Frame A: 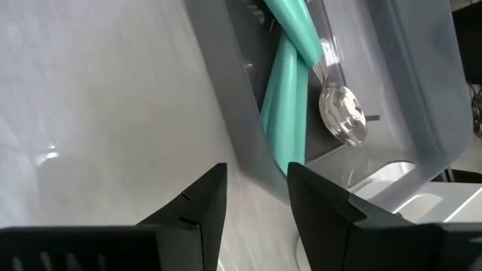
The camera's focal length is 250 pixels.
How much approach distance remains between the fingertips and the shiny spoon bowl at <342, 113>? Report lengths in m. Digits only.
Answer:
0.094
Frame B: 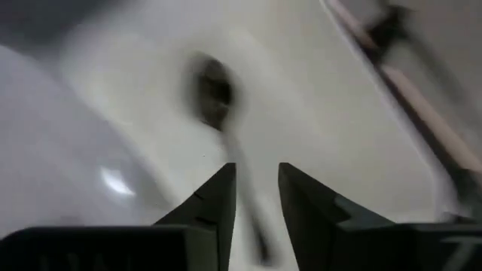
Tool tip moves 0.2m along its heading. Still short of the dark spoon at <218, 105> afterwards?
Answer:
No.
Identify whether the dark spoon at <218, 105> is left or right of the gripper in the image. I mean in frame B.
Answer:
left
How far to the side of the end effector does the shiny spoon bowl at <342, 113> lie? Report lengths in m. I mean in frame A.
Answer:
0.071 to the right
